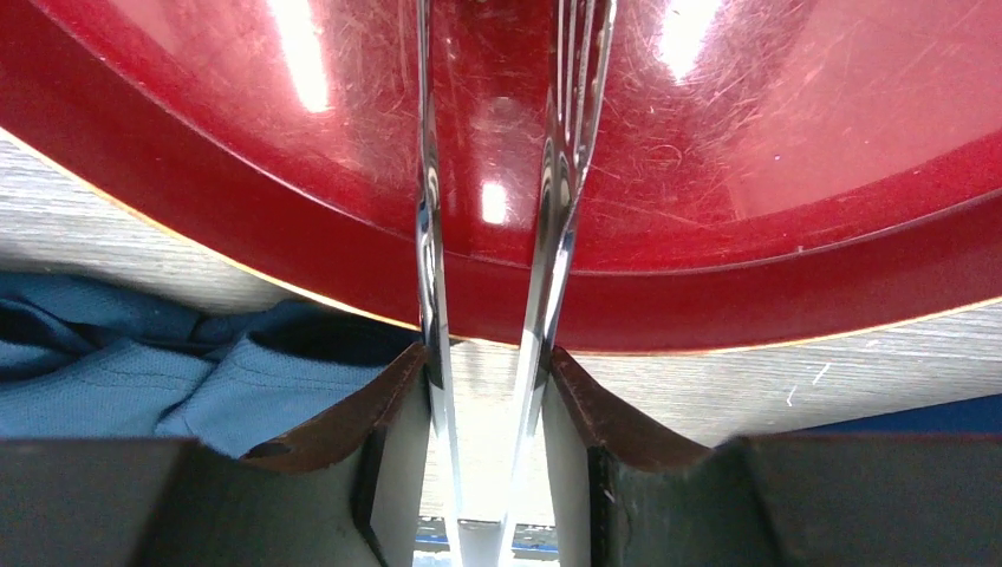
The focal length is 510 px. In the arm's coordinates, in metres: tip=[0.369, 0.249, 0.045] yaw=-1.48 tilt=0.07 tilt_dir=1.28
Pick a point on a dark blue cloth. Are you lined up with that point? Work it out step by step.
Dark blue cloth: at (123, 366)
Spot straight below the gripper: (485, 338)
Offset right in the picture ≈ -0.128 m
Offset up in the picture ≈ -0.028 m
Picture right, in the arm's axes = (cos(yaw), sin(yaw)) = (cos(-1.48), sin(-1.48)) = (0.091, -0.996)
Picture up, in the arm's axes = (-sin(yaw), cos(yaw)) = (0.996, 0.091)
Move = offset right × picture right + offset up × picture up = -0.128 × (0.091, -0.996) + (-0.028) × (0.996, 0.091) = (-0.040, 0.125) m
New position = tip + move = (0.369, 0.249) + (-0.040, 0.125) = (0.329, 0.374) m
Length of the move = √((-0.040)² + 0.125²) = 0.131 m
Lined up (within 0.02 m)? 0.131 ≥ 0.02, so no
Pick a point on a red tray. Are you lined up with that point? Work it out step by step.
Red tray: at (791, 206)
Spot straight below the gripper: (485, 338)
Offset right in the picture ≈ 0.082 m
Offset up in the picture ≈ 0.037 m
Picture right, in the arm's axes = (cos(yaw), sin(yaw)) = (cos(-1.48), sin(-1.48)) = (0.091, -0.996)
Picture up, in the arm's axes = (-sin(yaw), cos(yaw)) = (0.996, 0.091)
Move = offset right × picture right + offset up × picture up = 0.082 × (0.091, -0.996) + 0.037 × (0.996, 0.091) = (0.044, -0.078) m
New position = tip + move = (0.369, 0.249) + (0.044, -0.078) = (0.413, 0.171) m
Length of the move = √(0.044² + (-0.078)²) = 0.090 m
Lined up (within 0.02 m)? 0.090 ≥ 0.02, so no
